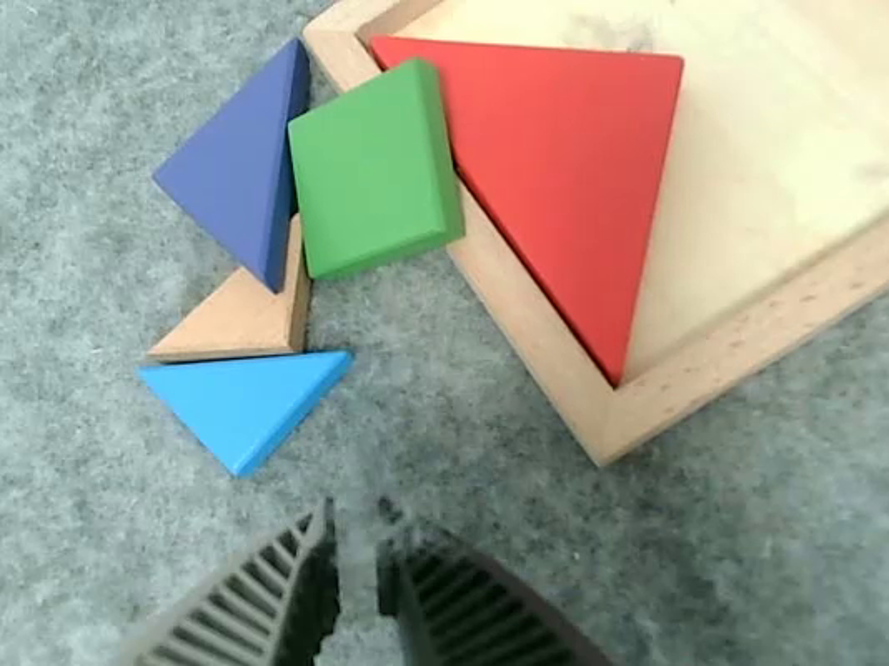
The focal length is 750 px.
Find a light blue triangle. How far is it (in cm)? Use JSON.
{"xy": [245, 405], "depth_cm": 15.9}
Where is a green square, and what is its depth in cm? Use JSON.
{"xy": [375, 168], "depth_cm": 15.6}
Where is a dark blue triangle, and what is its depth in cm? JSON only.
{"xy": [238, 168], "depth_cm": 17.1}
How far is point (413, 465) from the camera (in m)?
0.156
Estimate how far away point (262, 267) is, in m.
0.158
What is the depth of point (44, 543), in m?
0.174
